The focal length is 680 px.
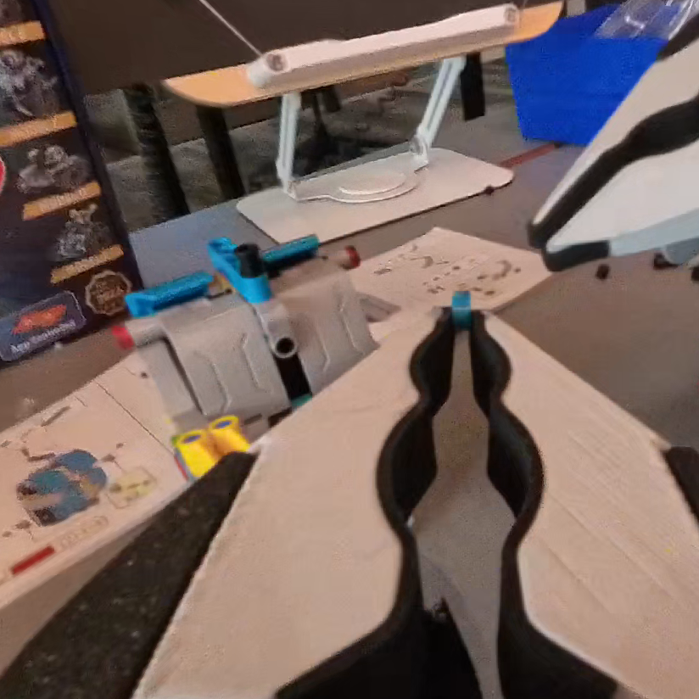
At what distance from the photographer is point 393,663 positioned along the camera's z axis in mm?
69

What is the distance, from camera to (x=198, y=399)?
206 millimetres

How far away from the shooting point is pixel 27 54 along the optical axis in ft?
1.379

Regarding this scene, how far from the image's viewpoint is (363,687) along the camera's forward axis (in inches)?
2.65

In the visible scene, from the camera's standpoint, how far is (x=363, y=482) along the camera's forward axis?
0.089 meters

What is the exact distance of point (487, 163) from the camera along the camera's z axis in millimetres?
673

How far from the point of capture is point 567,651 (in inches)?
2.52
